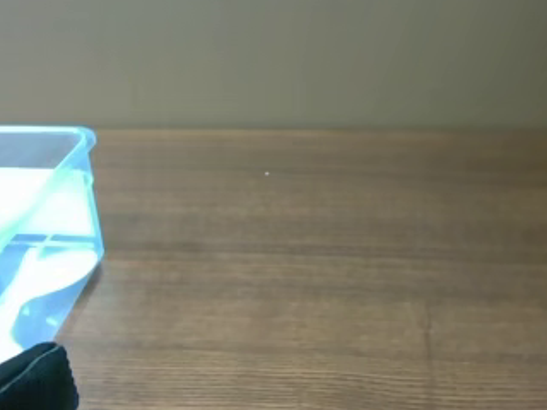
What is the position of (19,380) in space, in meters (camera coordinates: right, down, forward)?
(-0.036, 0.025, 0.086)

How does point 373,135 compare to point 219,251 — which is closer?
point 219,251

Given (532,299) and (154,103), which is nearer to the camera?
(532,299)

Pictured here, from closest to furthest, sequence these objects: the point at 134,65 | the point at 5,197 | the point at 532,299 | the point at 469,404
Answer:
1. the point at 469,404
2. the point at 532,299
3. the point at 5,197
4. the point at 134,65

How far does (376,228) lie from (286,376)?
16.8 cm

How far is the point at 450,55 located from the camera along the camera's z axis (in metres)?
0.572

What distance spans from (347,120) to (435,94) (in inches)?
4.03

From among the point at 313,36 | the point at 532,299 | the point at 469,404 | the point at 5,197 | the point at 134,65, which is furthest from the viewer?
the point at 134,65

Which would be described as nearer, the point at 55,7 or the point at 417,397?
the point at 417,397

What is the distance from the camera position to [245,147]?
596 millimetres

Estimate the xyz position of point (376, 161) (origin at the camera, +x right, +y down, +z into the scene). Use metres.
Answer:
(0.106, -0.044, 0.556)

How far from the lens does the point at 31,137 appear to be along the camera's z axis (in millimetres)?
407

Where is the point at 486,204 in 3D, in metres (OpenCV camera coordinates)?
(0.190, 0.000, 0.476)

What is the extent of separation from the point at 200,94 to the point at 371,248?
0.298 metres

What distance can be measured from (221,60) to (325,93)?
11.9 cm

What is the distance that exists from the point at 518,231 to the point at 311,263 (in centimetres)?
17.6

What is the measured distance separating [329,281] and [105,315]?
152 millimetres

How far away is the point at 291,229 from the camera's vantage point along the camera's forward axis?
462mm

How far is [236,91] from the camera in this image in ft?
2.044

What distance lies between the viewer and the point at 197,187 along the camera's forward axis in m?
0.529

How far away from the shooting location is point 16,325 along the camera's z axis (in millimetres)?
387

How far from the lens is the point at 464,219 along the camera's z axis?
1.507ft

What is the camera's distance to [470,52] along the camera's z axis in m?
0.567
